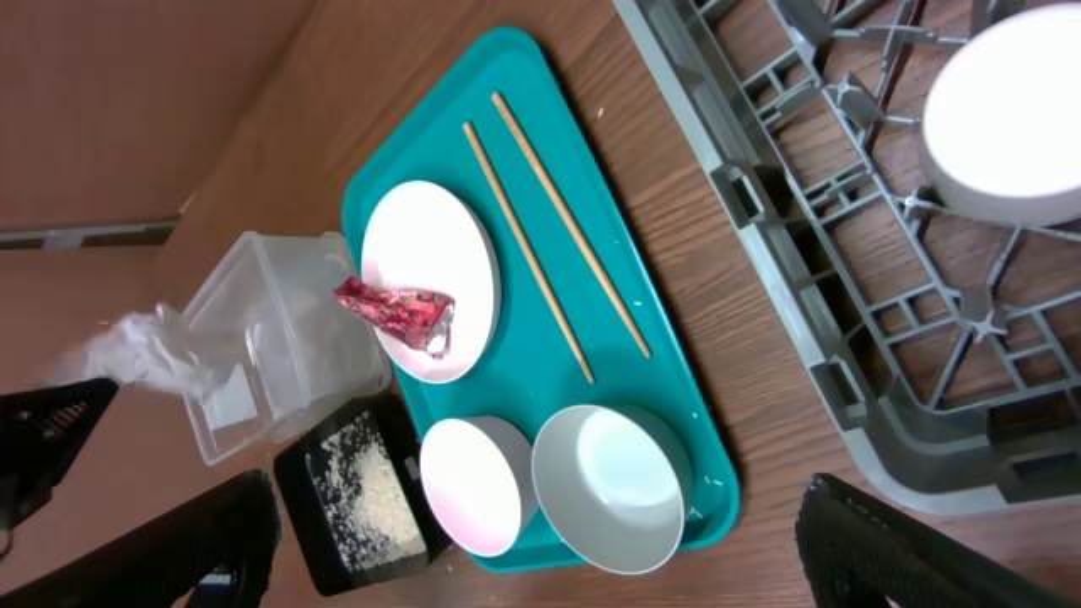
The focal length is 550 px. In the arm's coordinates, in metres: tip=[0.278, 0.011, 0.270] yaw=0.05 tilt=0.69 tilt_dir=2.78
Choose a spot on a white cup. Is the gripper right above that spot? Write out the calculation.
White cup: pixel (1014, 110)
Where the gripper would land: (789, 328)
Error right in the picture ≈ 0.064 m
Error up in the picture ≈ 0.081 m
Picture right, in the arm's axes = (cos(yaw), sin(yaw)) = (cos(0.05), sin(0.05)) = (0.999, 0.050)
Picture up, in the arm's axes = (-sin(yaw), cos(yaw)) = (-0.050, 0.999)
Move = error right × picture right + error up × picture up = 0.064 × (0.999, 0.050) + 0.081 × (-0.050, 0.999) = (0.060, 0.084) m
Goal = tip + move = (0.278, 0.011) + (0.060, 0.084) = (0.338, 0.095) m
Distance to move = √(0.060² + 0.084²) = 0.103 m
Lined up (within 0.02 m)? 0.103 ≥ 0.02, so no
